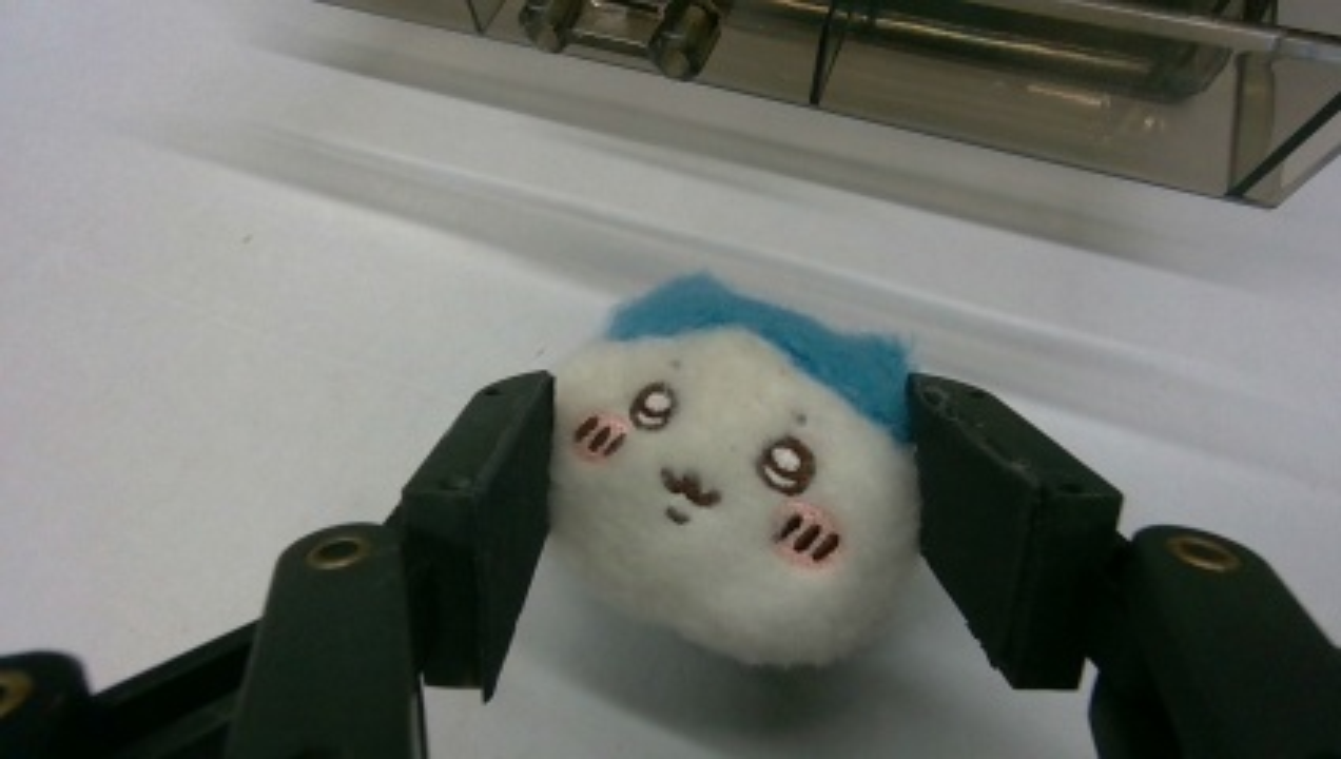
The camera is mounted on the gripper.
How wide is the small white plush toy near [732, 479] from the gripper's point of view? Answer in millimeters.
48 millimeters
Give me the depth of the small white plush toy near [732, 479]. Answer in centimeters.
8.2 centimeters
